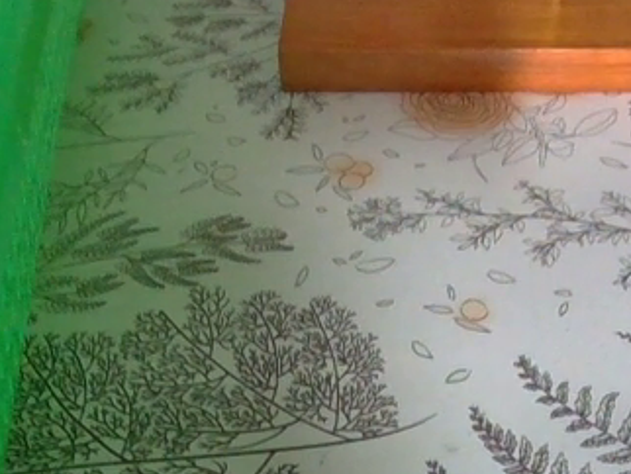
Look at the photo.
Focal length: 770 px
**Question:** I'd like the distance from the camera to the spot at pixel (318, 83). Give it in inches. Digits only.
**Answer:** 10.8

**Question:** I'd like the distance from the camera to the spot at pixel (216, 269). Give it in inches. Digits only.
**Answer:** 8.8

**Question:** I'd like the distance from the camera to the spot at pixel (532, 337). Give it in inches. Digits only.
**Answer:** 7.8

